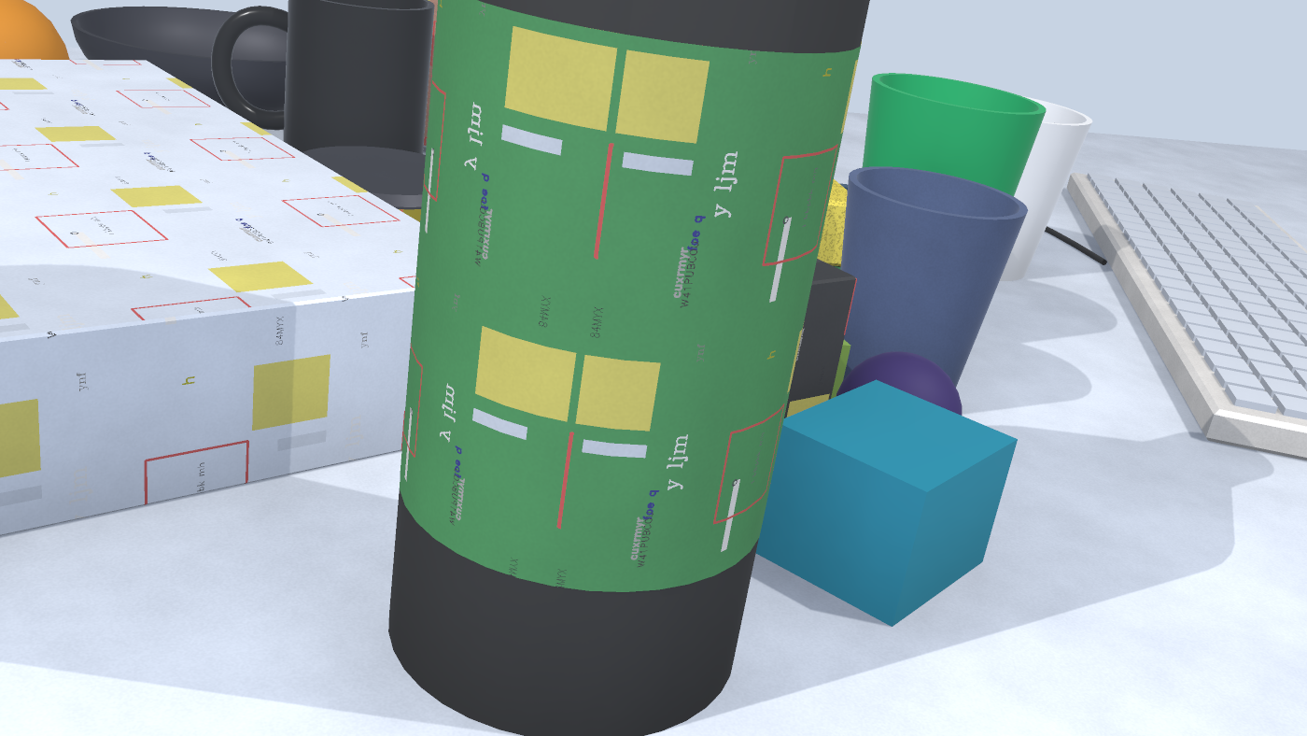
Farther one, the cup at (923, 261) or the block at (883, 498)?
The cup is farther.

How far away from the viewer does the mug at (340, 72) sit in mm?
Roughly 634 millimeters from the viewpoint.

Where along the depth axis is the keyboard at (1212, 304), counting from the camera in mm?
It's about 629 millimeters away.

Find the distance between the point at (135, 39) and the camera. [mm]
The depth is 795 millimeters.

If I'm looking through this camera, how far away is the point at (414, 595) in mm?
The camera is 292 millimeters from the point at (414, 595).

